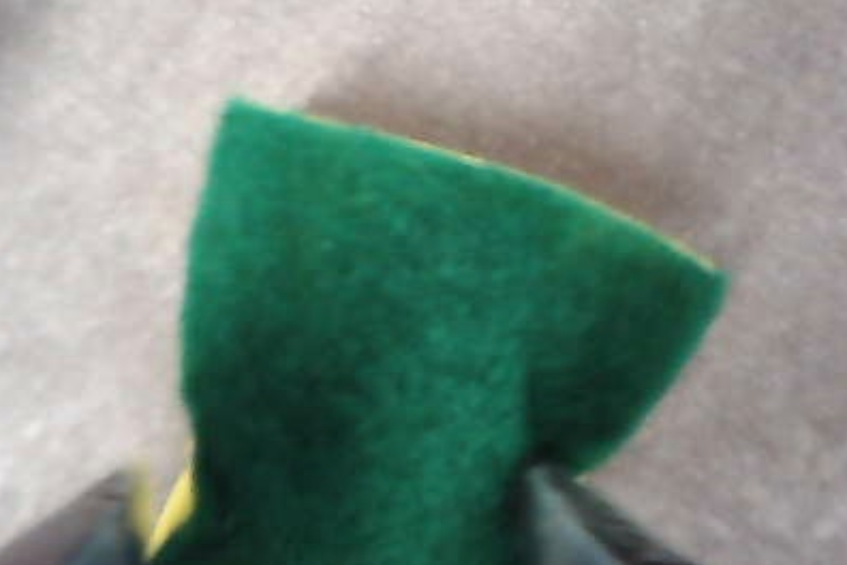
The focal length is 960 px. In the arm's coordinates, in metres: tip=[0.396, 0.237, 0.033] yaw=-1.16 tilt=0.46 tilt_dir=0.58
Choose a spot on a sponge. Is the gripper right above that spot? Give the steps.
Sponge: pixel (386, 499)
Where the gripper would land: (337, 487)
Error right in the image ≈ 0.007 m
Error up in the image ≈ 0.000 m
Image right, in the arm's axes = (cos(yaw), sin(yaw)) = (cos(-1.16), sin(-1.16)) = (0.399, -0.917)
Image up, in the arm's axes = (-sin(yaw), cos(yaw)) = (0.917, 0.399)
Move = error right · image right + error up · image up = 0.007 · (0.399, -0.917) + 0.000 · (0.917, 0.399) = (0.003, -0.006) m
Goal = tip + move = (0.396, 0.237) + (0.003, -0.006) = (0.399, 0.231) m
Distance to move = √(0.003² + (-0.006)²) = 0.007 m
Lined up (within 0.02 m)? 0.007 < 0.02, so yes
